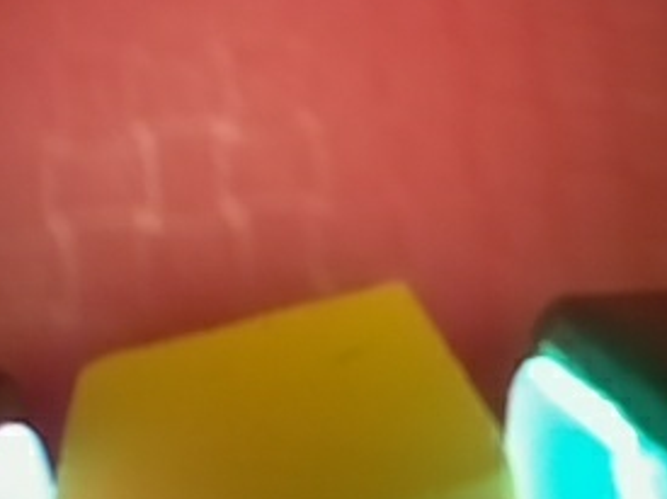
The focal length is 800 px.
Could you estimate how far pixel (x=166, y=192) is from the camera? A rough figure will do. 8 cm
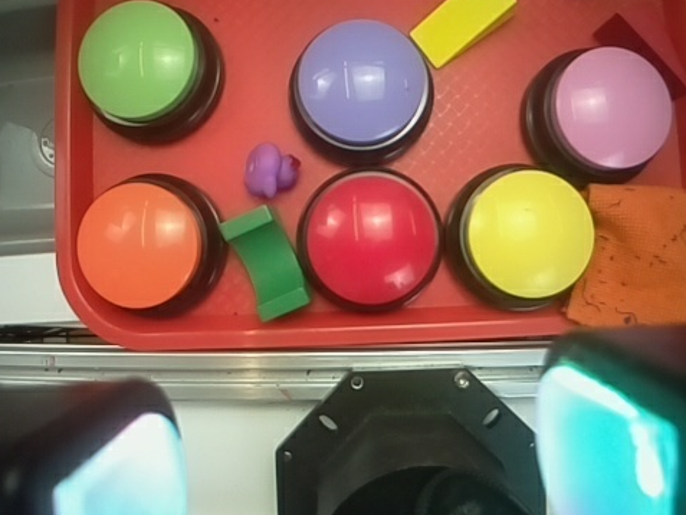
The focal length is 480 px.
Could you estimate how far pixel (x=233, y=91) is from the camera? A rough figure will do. 30 cm
